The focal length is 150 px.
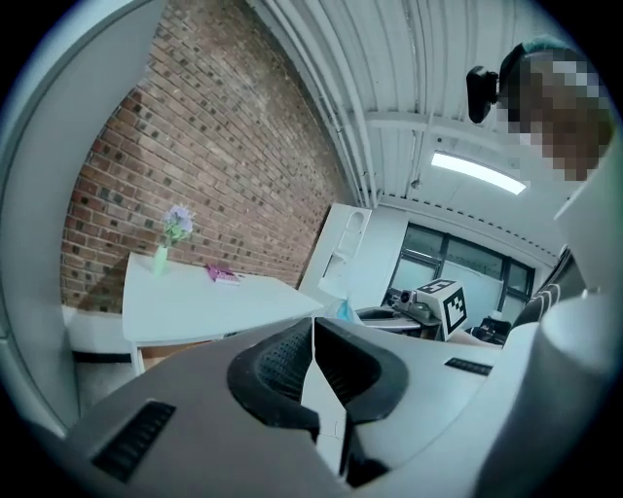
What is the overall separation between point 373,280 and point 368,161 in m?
2.10

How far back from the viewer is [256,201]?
44.53 inches

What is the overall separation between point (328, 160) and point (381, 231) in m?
1.86

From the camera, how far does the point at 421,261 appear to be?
9.331ft

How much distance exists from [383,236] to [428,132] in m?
2.06

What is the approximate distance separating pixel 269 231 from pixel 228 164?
2.232ft

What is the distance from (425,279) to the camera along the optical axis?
271.9 cm

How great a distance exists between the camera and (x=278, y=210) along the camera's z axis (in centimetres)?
137.4

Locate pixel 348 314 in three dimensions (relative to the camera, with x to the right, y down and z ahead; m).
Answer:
(0.043, 0.082, 0.166)

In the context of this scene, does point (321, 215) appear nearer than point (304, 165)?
No

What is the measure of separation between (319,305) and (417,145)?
2427 mm

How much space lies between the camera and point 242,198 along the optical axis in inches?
40.25

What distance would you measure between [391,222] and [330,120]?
2310mm

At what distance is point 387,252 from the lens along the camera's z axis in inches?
108.90

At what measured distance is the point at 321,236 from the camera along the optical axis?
6.743ft

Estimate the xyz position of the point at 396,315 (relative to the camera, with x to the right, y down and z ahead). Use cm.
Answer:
(13.4, 10.9, 20.2)

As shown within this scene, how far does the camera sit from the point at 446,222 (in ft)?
8.15

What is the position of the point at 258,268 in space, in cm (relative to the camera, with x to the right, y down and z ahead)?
(-51.9, 21.2, 137.1)

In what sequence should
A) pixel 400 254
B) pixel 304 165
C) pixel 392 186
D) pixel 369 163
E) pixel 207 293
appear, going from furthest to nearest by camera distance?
1. pixel 400 254
2. pixel 392 186
3. pixel 369 163
4. pixel 304 165
5. pixel 207 293

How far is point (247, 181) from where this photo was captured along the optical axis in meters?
1.00

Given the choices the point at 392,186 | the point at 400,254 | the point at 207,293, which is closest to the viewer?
the point at 207,293

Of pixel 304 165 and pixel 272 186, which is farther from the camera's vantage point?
pixel 304 165

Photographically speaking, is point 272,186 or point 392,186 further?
point 392,186
